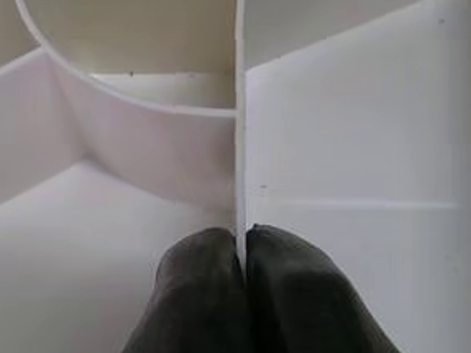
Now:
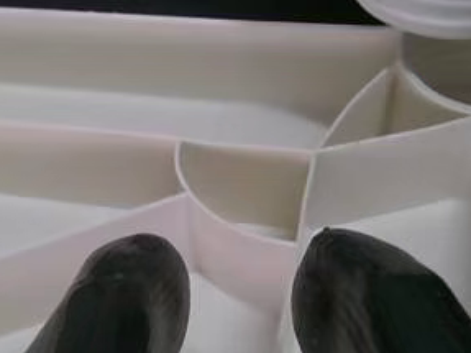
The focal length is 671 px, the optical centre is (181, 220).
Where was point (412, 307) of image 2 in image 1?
on the gripper
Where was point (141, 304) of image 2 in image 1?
on the gripper
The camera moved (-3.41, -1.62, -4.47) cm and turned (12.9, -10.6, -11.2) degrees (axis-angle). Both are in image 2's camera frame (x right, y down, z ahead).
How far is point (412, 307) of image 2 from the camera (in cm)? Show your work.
In image 1: it moves with the camera, so can't triangulate
Estimated depth ≈ 6.8 cm
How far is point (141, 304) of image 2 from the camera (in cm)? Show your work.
In image 1: it moves with the camera, so can't triangulate
Estimated depth ≈ 7.3 cm
